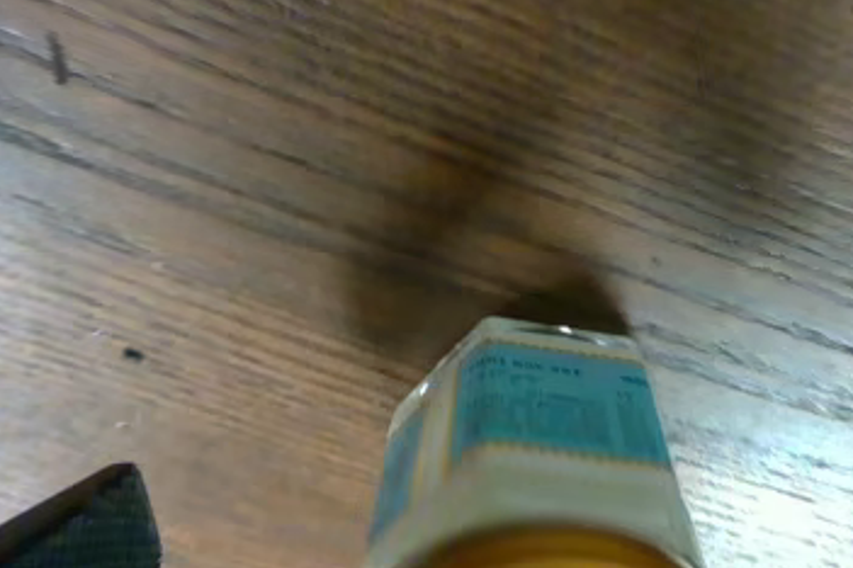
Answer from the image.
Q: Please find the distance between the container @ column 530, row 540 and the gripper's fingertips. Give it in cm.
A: 1.9 centimeters
